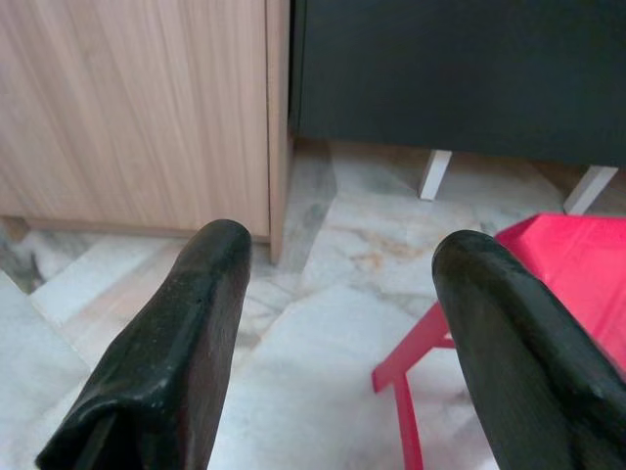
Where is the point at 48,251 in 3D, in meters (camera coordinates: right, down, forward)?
(-0.567, 0.038, 0.835)

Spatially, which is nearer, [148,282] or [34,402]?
[34,402]

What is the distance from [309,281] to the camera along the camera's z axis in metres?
0.843

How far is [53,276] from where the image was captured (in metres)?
0.793

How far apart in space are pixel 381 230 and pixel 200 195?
0.446 metres

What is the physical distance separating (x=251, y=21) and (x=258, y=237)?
41.5cm

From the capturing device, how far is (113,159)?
0.668 meters

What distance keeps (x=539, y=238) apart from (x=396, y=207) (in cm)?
67.9

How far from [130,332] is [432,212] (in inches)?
40.15

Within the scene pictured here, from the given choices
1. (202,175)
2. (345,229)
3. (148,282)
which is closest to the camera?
(202,175)

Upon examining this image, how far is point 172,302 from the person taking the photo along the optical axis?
67 millimetres

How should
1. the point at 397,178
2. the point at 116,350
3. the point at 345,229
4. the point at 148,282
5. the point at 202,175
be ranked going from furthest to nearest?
the point at 397,178, the point at 345,229, the point at 148,282, the point at 202,175, the point at 116,350

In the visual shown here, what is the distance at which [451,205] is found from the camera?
41.33 inches

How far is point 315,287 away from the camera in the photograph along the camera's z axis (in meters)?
0.834

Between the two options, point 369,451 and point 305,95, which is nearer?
point 369,451

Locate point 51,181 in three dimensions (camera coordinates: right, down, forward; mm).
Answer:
(-476, -93, 710)

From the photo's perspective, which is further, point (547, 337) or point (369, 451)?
point (369, 451)

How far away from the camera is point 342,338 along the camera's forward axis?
75.8cm

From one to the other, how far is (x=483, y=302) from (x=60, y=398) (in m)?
0.766

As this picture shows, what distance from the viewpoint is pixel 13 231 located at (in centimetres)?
82.4

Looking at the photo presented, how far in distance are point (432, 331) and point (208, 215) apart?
46.4 cm

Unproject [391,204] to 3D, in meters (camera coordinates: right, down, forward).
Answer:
(0.195, -0.076, 1.032)

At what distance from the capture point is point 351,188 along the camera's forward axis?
3.481 ft
